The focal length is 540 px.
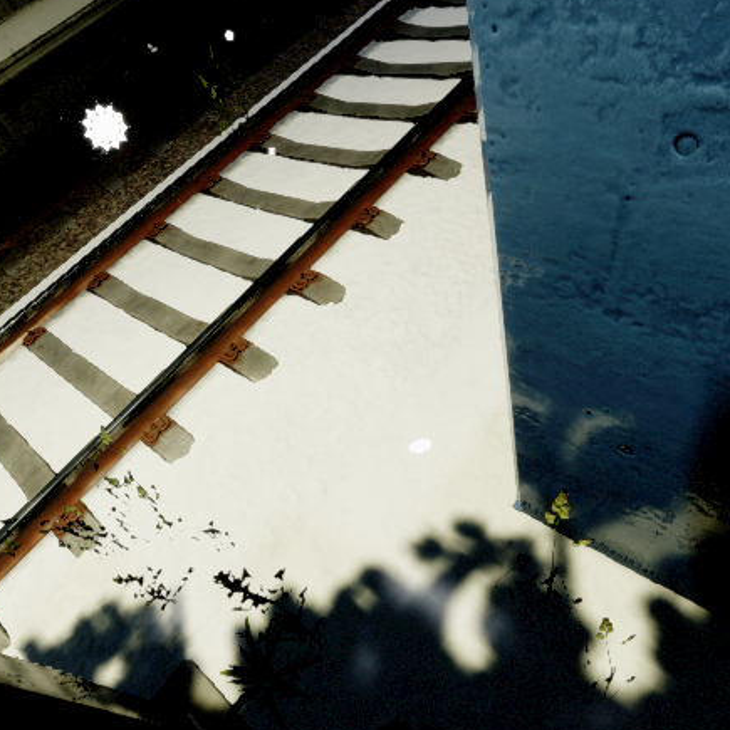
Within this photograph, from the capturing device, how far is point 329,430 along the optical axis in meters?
3.27

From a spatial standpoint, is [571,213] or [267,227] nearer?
[571,213]

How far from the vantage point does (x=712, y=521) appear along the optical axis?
5.86ft

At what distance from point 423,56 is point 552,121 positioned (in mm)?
5842

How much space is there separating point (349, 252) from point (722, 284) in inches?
127

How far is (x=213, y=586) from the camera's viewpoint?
2.80 m

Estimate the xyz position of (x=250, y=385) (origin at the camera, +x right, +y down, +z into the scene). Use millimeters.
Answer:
(-784, 147, 3586)

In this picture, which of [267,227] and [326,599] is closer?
[326,599]

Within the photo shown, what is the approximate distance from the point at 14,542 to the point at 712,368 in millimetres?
3577

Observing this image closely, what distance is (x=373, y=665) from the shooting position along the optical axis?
236 cm

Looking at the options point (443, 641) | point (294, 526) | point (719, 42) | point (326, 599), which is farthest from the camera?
point (294, 526)

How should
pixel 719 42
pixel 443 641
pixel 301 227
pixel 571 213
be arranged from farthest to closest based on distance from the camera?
pixel 301 227 > pixel 443 641 > pixel 571 213 > pixel 719 42

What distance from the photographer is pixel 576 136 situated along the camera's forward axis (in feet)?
3.86

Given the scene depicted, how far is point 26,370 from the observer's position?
14.6ft

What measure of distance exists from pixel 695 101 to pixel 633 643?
6.77ft

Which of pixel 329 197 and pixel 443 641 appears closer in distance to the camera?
pixel 443 641

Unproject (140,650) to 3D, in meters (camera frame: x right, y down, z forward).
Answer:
(-1.20, 1.52, 2.64)

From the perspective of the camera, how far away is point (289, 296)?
4111 millimetres

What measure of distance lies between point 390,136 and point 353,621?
4.40 m

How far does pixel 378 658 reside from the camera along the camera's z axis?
2.38m

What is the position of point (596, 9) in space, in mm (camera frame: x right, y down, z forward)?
(383, -591, 1002)

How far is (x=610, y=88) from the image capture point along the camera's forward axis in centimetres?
107

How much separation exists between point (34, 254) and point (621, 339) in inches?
257
